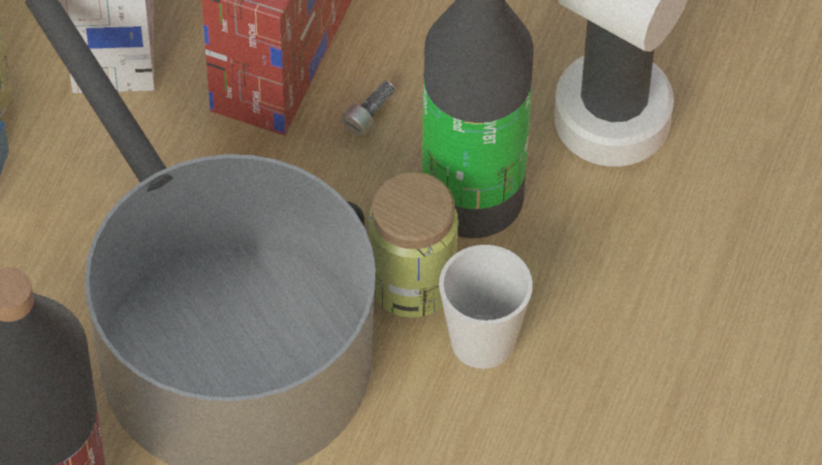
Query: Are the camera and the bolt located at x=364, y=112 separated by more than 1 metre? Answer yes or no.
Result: yes
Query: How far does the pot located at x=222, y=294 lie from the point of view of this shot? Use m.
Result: 2.41 metres
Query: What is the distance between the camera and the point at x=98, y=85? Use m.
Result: 2.36 metres
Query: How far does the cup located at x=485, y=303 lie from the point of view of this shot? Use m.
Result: 2.40 metres
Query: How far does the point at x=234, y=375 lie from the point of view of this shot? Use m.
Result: 2.38 metres
